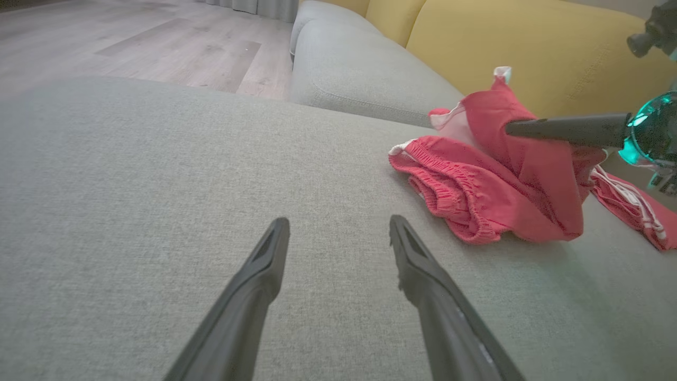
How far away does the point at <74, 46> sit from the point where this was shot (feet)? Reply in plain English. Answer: About 4.1 ft from the camera.
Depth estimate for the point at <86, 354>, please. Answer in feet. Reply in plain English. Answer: The camera is 0.4 ft from the point at <86, 354>.
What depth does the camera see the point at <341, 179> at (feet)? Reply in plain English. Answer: Approximately 0.9 ft.
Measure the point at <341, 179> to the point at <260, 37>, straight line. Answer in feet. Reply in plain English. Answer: The distance is about 8.3 ft.
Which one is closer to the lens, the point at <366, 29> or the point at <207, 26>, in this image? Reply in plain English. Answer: The nearer one is the point at <366, 29>.
